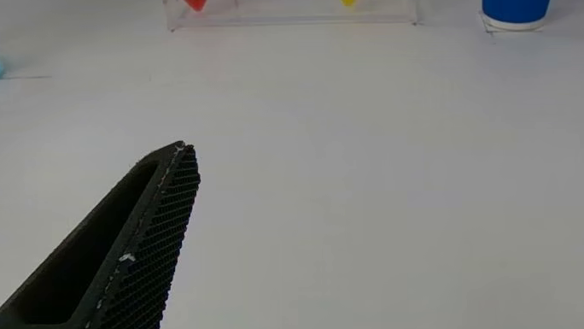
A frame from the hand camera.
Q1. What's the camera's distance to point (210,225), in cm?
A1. 31.8

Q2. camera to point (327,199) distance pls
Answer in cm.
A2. 32.6

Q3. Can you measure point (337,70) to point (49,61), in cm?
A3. 25.2

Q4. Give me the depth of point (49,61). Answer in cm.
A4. 50.8

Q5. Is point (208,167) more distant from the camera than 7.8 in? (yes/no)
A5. yes

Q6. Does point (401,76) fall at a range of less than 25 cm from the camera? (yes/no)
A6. no

